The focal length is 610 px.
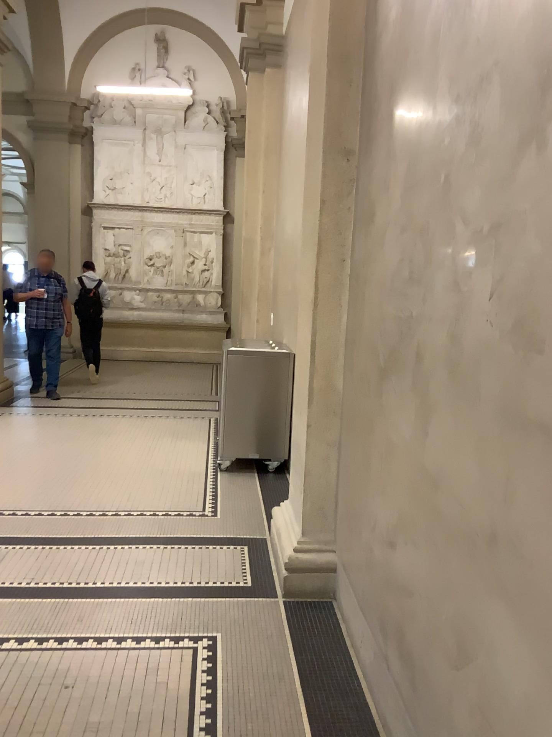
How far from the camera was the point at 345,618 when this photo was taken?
2.77 meters

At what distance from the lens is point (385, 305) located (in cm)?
232

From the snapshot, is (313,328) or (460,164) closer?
(460,164)

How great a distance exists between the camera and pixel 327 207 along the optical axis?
2.89 meters

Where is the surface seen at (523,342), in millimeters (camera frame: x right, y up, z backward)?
(511, 49, -1275)

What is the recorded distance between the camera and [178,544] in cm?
358

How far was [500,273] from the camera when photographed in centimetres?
139

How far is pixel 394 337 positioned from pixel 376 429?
1.28ft

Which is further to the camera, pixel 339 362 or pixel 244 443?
pixel 244 443

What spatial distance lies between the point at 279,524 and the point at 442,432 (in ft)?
6.22

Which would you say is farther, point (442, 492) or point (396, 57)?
point (396, 57)

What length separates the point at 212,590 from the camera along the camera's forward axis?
306cm

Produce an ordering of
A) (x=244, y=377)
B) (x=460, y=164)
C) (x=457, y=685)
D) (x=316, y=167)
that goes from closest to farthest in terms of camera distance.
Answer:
(x=457, y=685) → (x=460, y=164) → (x=316, y=167) → (x=244, y=377)

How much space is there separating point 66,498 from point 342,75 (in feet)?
10.2

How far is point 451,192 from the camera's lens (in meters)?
1.70

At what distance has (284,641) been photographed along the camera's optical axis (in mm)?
2646

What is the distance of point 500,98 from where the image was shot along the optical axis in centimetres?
141

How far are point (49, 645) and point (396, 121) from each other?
2.48m

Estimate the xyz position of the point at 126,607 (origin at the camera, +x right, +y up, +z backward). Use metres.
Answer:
(-0.70, -1.12, -2.86)

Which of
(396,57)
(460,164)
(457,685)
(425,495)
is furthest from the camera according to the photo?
(396,57)

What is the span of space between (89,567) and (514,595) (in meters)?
2.54

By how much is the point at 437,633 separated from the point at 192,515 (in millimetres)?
2531

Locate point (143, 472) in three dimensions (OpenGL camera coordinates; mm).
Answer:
(-1021, -809, -4695)
